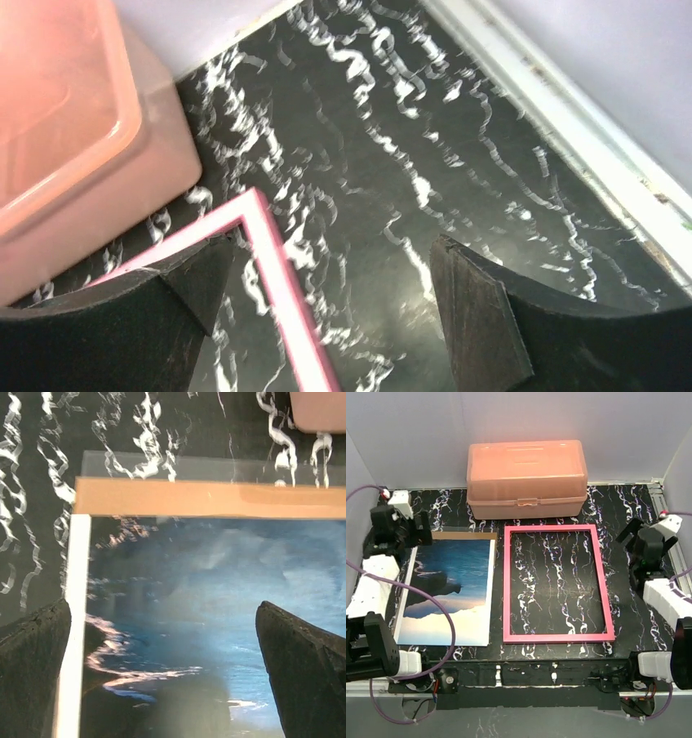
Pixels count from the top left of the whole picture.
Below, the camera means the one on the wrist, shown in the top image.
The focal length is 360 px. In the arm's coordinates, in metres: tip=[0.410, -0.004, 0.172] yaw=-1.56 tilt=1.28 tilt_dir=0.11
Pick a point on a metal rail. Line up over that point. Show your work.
Metal rail: at (571, 122)
Spot straight below the gripper: (397, 291)
Error right in the picture ≈ 0.157 m
Error up in the picture ≈ 0.132 m
Picture right, in the arm's axes = (cos(yaw), sin(yaw)) = (cos(-1.56), sin(-1.56)) = (0.011, -1.000)
Picture up, in the arm's axes = (-sin(yaw), cos(yaw)) = (1.000, 0.011)
Move = error right * picture right + error up * picture up = 0.157 * (0.011, -1.000) + 0.132 * (1.000, 0.011) = (0.134, -0.156) m
Goal = tip + move = (0.410, -0.004) + (0.134, -0.156) = (0.544, -0.160) m
Distance to move = sqrt(0.134^2 + (-0.156)^2) = 0.206 m
Lined up already (within 0.02 m)? 0.206 >= 0.02, so no
